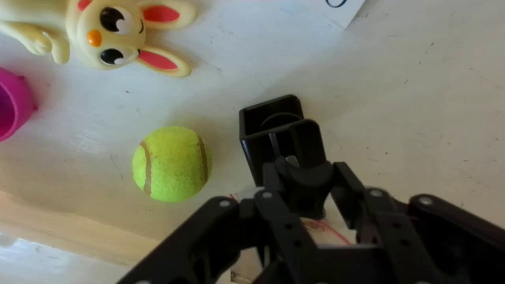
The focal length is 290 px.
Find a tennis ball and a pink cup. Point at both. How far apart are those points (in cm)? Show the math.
Tennis ball: at (171, 163), depth ≈ 21.0 cm
Pink cup: at (25, 104), depth ≈ 22.3 cm
Offset in the image plane ≈ 12.5 cm
Depth offset = 22.3 − 21.0 = 1.3 cm
Total distance = √(offset in the image plane² + depth offset²) = √(12.5² + 1.3²) = 12.6 cm
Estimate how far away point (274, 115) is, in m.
0.23
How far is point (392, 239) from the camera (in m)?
0.09
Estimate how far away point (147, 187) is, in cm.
22.0
